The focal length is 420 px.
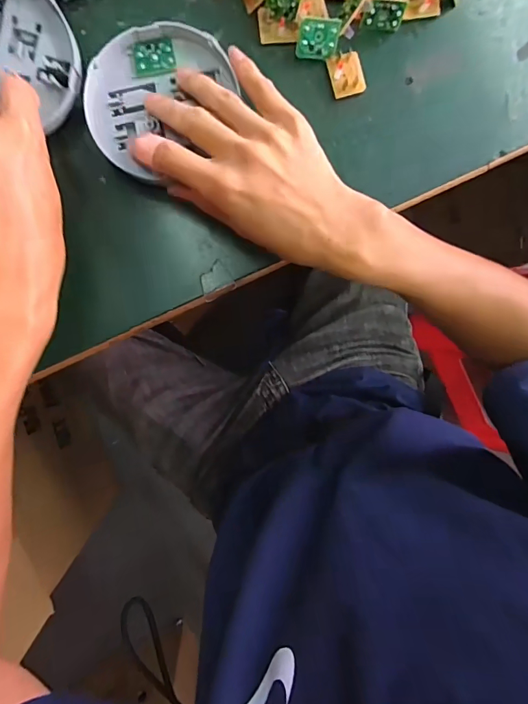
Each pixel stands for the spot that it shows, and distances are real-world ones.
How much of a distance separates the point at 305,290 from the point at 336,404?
23.1 cm

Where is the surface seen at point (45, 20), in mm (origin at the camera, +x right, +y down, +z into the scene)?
(-149, -226, 283)

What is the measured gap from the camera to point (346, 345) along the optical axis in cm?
54.2

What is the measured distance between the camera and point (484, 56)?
0.33 meters

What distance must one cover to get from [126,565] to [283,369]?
702 millimetres

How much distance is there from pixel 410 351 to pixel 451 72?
1.078 ft

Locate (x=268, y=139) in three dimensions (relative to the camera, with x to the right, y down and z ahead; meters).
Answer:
(0.003, -0.130, 0.254)

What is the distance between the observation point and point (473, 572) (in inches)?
8.87

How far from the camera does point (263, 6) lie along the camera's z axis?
0.30 m

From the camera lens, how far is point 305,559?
0.955 ft

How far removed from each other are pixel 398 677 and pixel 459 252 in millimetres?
255

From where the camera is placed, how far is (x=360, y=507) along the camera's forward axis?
0.31m

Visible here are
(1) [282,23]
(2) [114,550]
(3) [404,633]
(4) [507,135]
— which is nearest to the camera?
(3) [404,633]

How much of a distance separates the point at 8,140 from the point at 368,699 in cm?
33.3

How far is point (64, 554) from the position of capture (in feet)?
2.46

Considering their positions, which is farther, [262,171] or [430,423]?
[430,423]

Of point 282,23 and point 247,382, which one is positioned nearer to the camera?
point 282,23

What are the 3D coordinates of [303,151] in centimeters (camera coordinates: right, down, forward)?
(2.5, -12.6, 26.1)

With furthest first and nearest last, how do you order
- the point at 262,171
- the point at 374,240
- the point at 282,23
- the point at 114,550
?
the point at 114,550
the point at 282,23
the point at 374,240
the point at 262,171

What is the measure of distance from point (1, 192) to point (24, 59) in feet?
0.45

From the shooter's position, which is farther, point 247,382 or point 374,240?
point 247,382

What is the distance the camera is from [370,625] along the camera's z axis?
228 millimetres

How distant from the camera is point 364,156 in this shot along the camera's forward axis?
1.087 feet
